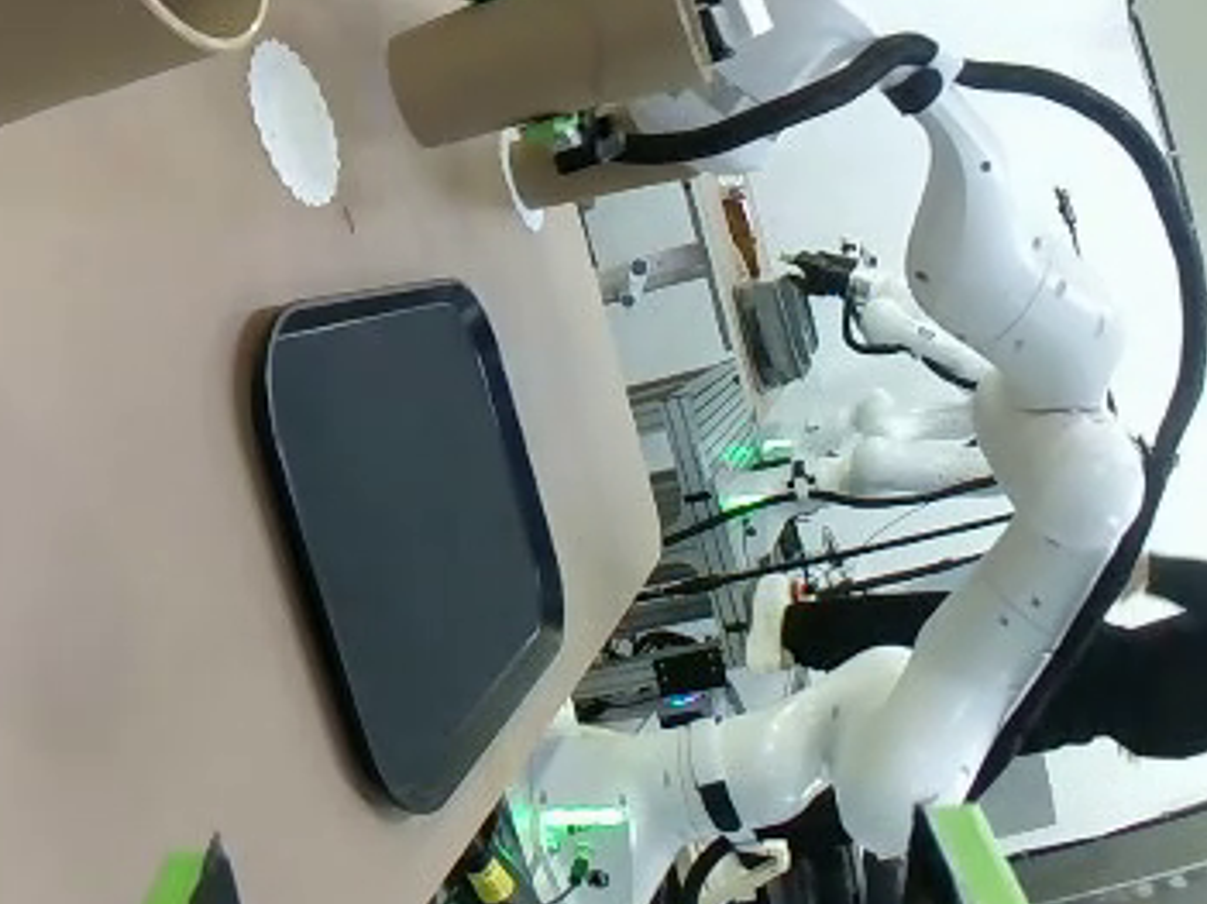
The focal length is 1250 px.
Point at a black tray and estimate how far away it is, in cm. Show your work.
Location: (390, 434)
Opposite edges: (351, 296), (480, 749)
Size in pixels = √((480 - 351)² + (749 - 296)²) = 471 px
Real size ≈ 26.2 cm
Depth = focal length × real size / size in pixels = 1250 × 26.2 / 471 = 69.5 cm
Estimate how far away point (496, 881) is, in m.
0.939
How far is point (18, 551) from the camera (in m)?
0.380
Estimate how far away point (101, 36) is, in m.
0.244
